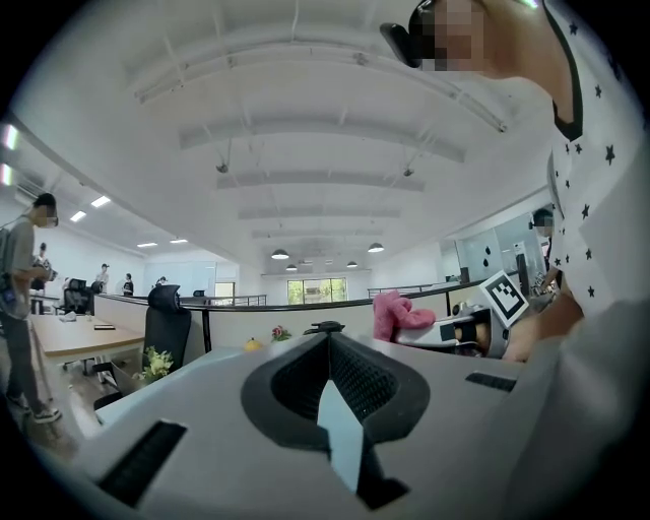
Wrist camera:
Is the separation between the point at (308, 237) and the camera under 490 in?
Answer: Yep.
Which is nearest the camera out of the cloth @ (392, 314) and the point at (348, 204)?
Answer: The cloth @ (392, 314).
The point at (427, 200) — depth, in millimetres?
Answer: 3880 mm.
